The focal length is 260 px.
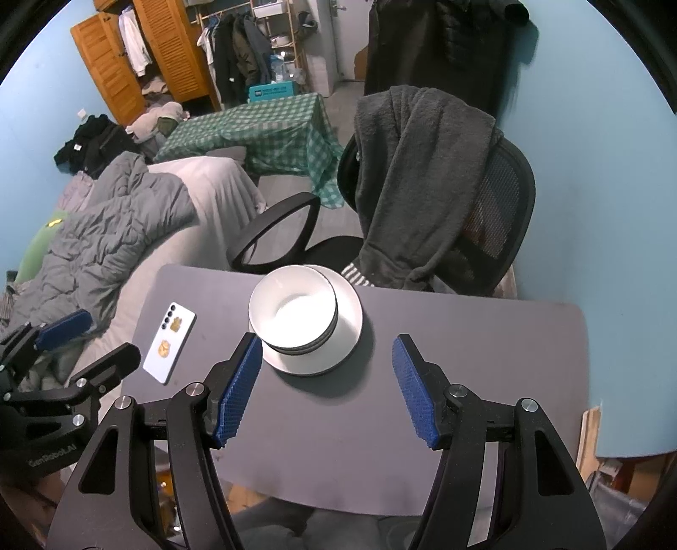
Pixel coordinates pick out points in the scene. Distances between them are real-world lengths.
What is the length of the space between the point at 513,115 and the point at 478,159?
1.661 feet

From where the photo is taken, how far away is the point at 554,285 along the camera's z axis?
0.451 m

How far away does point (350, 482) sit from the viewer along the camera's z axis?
27.8 centimetres

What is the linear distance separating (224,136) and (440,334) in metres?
1.427

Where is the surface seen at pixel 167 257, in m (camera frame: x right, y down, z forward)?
(-0.565, -0.058, 0.784)

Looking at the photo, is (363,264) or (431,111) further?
(363,264)

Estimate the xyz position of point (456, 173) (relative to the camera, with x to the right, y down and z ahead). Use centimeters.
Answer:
(20.9, -16.7, 37.4)

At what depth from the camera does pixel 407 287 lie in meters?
0.578

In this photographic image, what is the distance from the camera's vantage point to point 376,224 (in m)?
0.581

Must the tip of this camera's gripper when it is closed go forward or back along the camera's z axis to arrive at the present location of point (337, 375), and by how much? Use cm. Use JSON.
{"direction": "forward", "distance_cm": 22.6}

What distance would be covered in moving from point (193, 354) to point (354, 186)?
0.469 metres

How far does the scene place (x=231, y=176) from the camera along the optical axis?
1032 mm

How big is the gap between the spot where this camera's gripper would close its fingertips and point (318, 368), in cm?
20.4

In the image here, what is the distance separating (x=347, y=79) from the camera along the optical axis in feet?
6.694

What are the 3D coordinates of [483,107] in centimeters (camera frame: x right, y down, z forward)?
(51.6, -56.1, 63.3)

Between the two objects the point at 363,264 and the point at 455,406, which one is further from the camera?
the point at 363,264

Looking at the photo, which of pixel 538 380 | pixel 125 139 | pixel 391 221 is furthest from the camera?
pixel 125 139

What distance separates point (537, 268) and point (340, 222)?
918 millimetres

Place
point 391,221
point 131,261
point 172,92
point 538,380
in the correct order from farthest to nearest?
point 172,92
point 131,261
point 391,221
point 538,380

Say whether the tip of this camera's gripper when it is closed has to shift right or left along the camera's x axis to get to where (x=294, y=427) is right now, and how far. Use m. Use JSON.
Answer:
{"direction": "left", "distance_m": 0.051}

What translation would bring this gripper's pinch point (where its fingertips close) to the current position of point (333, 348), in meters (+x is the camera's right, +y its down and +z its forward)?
(0.004, 0.057, 0.191)

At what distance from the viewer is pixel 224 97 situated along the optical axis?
1.500 meters

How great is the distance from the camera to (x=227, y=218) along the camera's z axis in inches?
40.54

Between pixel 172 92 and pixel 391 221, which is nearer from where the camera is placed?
pixel 391 221

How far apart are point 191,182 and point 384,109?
2.793ft

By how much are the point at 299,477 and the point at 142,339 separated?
378 mm

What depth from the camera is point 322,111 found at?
1.344m
